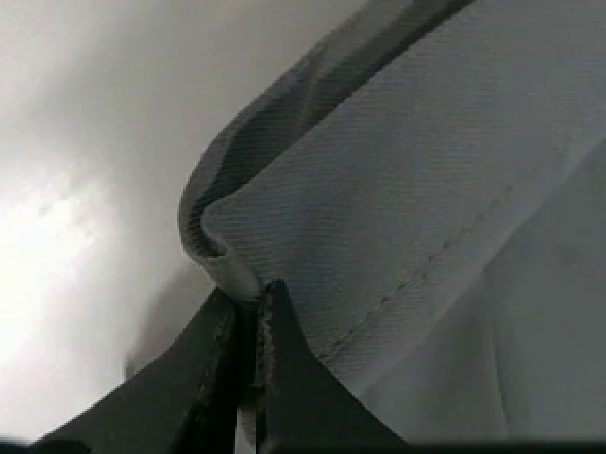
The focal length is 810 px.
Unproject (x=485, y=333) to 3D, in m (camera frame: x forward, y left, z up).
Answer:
(0.352, -0.078, -0.045)

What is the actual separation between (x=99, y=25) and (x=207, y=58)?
4.5cm

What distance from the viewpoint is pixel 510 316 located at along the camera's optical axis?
353 millimetres

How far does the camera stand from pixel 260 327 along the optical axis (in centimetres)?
11.9

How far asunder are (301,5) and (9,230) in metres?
0.152

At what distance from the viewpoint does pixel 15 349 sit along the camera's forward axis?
0.340 metres

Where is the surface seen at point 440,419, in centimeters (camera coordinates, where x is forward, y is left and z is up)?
(35.5, -5.9, -8.3)

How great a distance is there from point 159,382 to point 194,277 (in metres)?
0.253

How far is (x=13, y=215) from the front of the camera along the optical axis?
329 millimetres

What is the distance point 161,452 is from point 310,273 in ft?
0.273

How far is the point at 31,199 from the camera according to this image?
0.330 metres

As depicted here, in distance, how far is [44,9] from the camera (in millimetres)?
316

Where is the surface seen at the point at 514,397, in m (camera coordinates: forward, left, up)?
(0.361, -0.093, -0.075)

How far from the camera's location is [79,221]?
33.5 centimetres

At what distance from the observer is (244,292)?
5.72 inches

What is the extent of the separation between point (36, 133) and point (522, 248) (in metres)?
0.208

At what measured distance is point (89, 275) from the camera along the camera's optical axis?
1.114 ft
